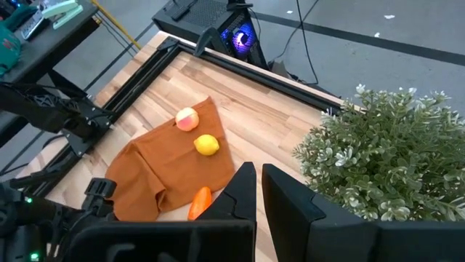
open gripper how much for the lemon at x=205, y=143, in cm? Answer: 4.3 centimetres
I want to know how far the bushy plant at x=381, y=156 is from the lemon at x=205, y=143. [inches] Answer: 13.0 inches
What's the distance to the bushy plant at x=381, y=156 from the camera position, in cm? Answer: 20.8 centimetres
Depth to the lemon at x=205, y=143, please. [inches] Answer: 19.0 inches
